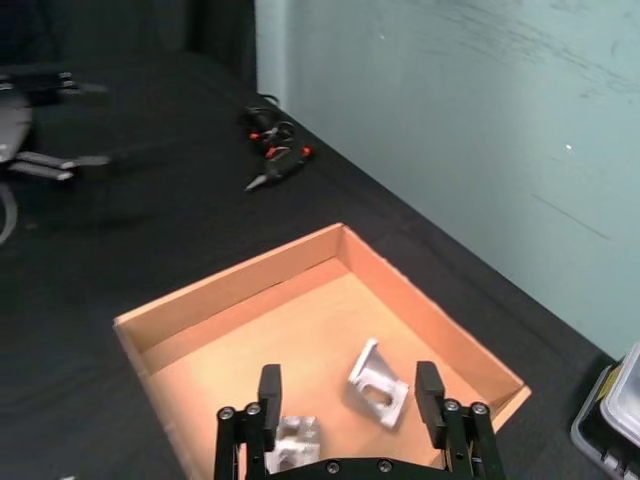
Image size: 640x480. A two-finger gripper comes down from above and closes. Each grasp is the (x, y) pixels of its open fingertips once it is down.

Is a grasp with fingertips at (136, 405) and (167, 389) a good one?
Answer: Yes

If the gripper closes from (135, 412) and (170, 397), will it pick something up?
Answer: Yes

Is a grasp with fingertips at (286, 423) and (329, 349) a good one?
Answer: No

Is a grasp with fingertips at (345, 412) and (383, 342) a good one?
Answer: Yes

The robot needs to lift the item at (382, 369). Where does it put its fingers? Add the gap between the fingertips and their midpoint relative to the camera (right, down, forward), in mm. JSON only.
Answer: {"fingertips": [[359, 417], [386, 344]], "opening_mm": 65, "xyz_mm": [40, 101, 290]}

